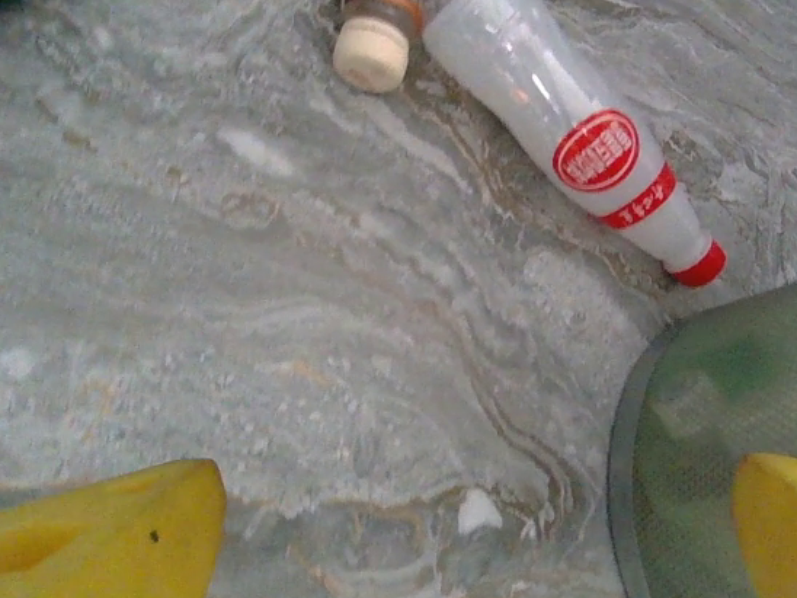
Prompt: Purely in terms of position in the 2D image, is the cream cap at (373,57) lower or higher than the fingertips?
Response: higher

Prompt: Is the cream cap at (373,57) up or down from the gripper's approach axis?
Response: up

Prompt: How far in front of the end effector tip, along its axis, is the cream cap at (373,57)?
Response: 19.3 cm

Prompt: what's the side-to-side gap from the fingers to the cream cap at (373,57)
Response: 4.4 cm left

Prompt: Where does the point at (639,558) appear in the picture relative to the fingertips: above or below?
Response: below

